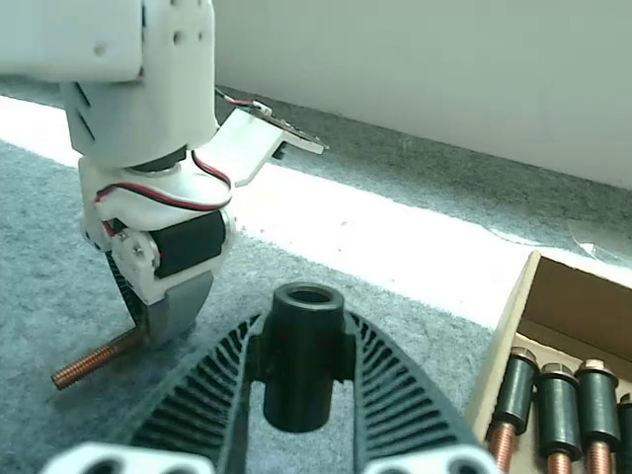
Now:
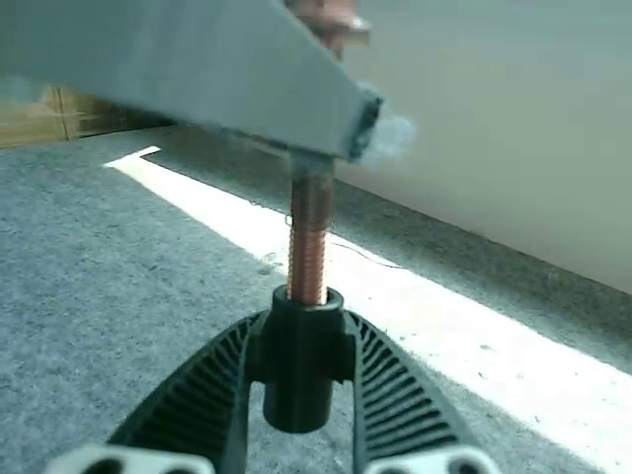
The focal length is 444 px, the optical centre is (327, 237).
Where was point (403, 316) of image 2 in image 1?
[262, 209]
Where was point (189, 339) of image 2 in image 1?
[14, 278]
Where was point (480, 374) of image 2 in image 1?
[339, 250]
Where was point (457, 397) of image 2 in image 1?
[318, 276]
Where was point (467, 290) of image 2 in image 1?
[327, 172]
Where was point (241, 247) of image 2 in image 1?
[69, 166]
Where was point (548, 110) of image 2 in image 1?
out of view
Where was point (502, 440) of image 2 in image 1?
[361, 306]
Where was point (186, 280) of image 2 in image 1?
[3, 214]
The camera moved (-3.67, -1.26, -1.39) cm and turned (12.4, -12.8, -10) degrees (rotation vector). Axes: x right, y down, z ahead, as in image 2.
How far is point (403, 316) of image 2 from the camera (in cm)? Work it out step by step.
Same point in image 1: (262, 209)
Lens distortion: small
Without the rotation = (262, 209) rotated by (-12.4, 12.8, 10) degrees = (359, 303)
Disparity in x = 359 − 403 = -44 px
Pixels from centre = 359 − 327 = 32 px
Depth = (focal length × move right − pixels from centre × move ahead) / disparity = (444 × (-3.67) − 32 × (-1.39)) / (-44) = (-1629.48 − (-44.48)) / (-44) = -1585 / (-44) = 36.0 cm
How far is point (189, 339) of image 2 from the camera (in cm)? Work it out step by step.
Same point in image 1: (14, 278)
Lens distortion: small
Without the rotation = (14, 278) rotated by (-12.4, 12.8, 10) degrees = (128, 324)
Disparity in x = 128 − 189 = -61 px
Pixels from centre = 128 − 327 = -199 px
Depth = (focal length × move right − pixels from centre × move ahead) / disparity = (444 × (-3.67) − (-199) × (-1.39)) / (-61) = (-1629.48 − 276.61) / (-61) = -1906.09 / (-61) = 31.2 cm
